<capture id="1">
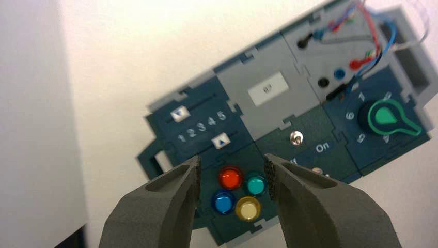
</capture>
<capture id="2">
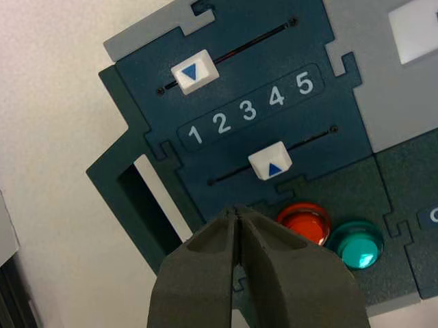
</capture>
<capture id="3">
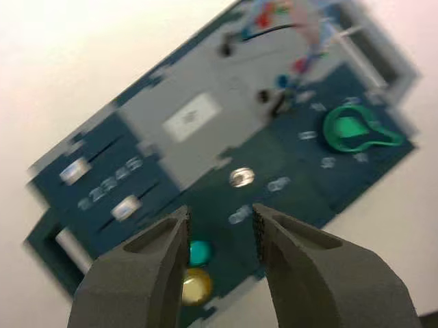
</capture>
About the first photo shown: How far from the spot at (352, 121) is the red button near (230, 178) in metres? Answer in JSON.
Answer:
{"value_m": 0.173}
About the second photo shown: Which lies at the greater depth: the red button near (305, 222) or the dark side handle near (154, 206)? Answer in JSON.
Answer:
{"value": "dark side handle"}
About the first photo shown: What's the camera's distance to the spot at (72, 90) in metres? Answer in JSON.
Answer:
{"value_m": 0.389}
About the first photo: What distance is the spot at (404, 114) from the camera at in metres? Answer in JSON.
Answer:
{"value_m": 0.263}
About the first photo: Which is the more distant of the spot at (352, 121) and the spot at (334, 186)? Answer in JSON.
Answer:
{"value": "spot at (352, 121)"}
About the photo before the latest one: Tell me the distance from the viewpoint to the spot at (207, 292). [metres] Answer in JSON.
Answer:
{"value_m": 0.070}
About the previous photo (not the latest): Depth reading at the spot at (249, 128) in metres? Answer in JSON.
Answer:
{"value_m": 0.154}
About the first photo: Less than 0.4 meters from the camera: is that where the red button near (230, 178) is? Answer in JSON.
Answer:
{"value": true}
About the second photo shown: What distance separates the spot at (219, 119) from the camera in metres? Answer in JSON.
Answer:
{"value_m": 0.152}
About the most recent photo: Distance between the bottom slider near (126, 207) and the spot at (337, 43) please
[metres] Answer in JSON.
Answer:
{"value_m": 0.253}
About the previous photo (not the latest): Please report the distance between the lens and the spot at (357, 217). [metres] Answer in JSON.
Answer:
{"value_m": 0.169}
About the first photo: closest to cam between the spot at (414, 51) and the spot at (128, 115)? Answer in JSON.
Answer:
{"value": "spot at (414, 51)"}
